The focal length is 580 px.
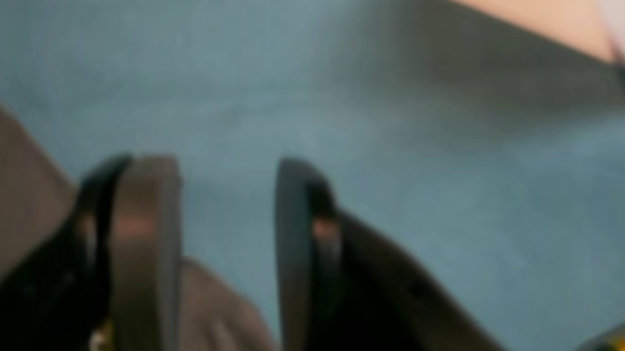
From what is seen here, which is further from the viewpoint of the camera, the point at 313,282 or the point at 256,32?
the point at 256,32

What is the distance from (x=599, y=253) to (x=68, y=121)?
0.188 meters

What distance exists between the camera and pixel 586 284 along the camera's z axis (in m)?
0.210

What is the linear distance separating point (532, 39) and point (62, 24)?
0.167m

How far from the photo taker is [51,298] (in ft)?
0.239

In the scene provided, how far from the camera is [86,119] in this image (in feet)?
0.646

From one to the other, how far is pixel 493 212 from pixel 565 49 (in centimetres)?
6.4

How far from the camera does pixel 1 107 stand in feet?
0.636

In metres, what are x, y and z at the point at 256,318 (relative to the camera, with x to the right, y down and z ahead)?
(-0.019, 0.048, 0.192)

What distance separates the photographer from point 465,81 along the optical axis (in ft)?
0.716

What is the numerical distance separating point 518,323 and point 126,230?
16.1 centimetres

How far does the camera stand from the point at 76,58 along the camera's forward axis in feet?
0.659

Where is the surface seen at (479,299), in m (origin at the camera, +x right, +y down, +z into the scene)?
(0.055, 0.043, 0.204)

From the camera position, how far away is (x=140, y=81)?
20.2 cm

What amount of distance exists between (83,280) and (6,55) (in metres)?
0.153

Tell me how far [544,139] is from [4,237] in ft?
0.624

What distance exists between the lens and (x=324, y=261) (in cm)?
8.5

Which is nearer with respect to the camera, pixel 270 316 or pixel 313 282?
pixel 313 282

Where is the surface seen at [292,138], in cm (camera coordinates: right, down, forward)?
(-0.8, -1.3, 20.6)

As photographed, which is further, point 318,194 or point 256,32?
point 256,32

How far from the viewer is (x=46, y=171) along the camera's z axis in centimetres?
19.1
